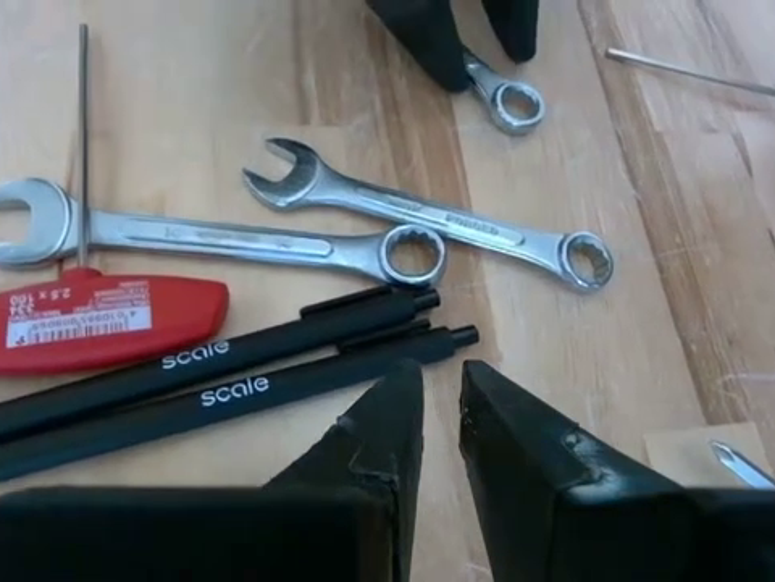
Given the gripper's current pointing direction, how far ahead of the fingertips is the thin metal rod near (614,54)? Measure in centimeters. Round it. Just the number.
15
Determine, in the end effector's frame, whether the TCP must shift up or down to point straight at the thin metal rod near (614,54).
up
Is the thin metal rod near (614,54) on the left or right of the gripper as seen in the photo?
right
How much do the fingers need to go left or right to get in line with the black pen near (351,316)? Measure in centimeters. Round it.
left by 2
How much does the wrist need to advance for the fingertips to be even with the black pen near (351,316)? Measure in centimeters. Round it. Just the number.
5
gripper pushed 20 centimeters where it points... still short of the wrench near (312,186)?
No
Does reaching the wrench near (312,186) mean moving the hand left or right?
left
